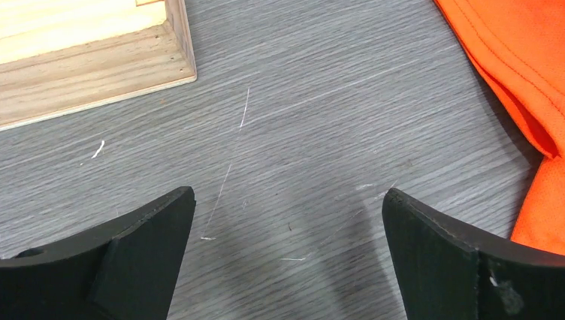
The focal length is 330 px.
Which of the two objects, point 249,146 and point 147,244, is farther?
point 249,146

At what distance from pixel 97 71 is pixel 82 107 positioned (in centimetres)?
3.5

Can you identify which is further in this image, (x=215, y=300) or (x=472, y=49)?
(x=472, y=49)

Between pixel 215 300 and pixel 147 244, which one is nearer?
pixel 147 244

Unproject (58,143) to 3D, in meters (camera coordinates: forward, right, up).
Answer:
(0.204, -0.139, 0.011)

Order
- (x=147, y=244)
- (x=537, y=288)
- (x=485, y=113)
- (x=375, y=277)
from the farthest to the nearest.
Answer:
(x=485, y=113) → (x=375, y=277) → (x=147, y=244) → (x=537, y=288)

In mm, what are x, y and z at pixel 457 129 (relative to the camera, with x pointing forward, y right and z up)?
(192, 106, 18)

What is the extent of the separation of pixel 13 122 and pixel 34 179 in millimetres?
41

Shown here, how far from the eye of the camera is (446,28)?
220mm

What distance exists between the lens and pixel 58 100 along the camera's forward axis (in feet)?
0.651

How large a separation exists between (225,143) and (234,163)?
0.014m

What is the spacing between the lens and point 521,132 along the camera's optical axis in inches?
7.43

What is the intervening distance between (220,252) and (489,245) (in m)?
0.131

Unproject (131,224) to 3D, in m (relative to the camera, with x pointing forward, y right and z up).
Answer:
(0.100, -0.046, -0.020)

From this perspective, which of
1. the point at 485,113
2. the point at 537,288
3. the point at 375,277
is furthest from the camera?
the point at 485,113

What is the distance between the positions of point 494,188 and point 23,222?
26.7 centimetres

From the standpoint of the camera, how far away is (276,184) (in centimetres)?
18.6

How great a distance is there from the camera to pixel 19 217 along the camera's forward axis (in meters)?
0.188

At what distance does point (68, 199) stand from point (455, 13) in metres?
0.270

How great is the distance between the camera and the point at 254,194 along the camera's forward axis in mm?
185

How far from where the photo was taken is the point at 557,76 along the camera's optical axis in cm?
17.4

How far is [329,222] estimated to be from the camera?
177 mm

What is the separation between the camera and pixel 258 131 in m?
0.199
